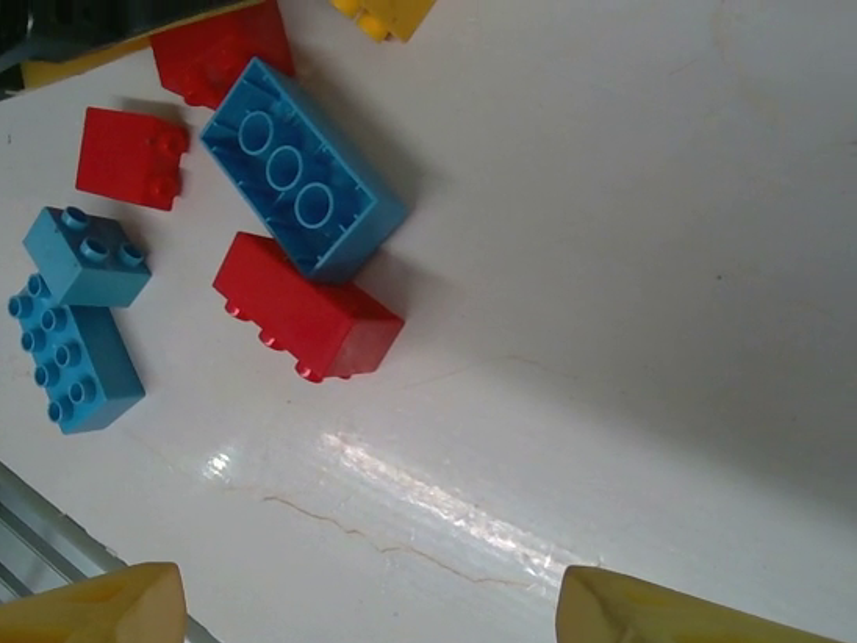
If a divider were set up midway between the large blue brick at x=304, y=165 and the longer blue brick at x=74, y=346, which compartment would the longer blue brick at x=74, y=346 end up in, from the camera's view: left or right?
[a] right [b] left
[b]
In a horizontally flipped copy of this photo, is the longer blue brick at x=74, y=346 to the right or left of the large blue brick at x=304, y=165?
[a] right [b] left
[a]
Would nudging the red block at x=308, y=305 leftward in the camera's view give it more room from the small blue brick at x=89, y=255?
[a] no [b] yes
[a]
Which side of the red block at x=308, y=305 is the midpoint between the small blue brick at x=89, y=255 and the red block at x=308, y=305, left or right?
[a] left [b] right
[a]
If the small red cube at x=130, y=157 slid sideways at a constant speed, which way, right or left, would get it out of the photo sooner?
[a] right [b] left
[b]
